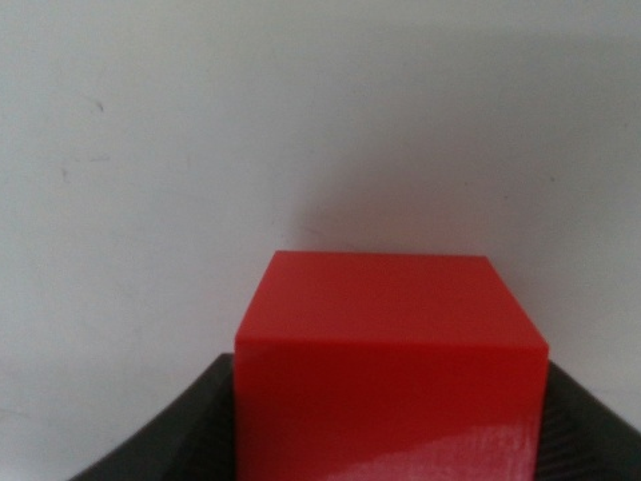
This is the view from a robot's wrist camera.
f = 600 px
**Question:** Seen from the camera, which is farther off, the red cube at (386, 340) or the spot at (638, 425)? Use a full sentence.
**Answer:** Checking the red cube at (386, 340) against the spot at (638, 425), the farther from the camera turns out to be the spot at (638, 425).

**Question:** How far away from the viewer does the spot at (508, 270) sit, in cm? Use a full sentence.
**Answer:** In this image, the depth of the spot at (508, 270) is roughly 13.1 cm.

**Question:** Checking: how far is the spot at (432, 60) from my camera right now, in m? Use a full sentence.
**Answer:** The spot at (432, 60) appears at a camera distance of 0.125 m.

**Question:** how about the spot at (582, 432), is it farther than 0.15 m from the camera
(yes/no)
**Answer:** No

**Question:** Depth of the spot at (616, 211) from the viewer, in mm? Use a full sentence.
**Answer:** Looking through the camera, the spot at (616, 211) is about 125 mm away.

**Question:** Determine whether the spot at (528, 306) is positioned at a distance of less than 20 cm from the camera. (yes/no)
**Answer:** Yes

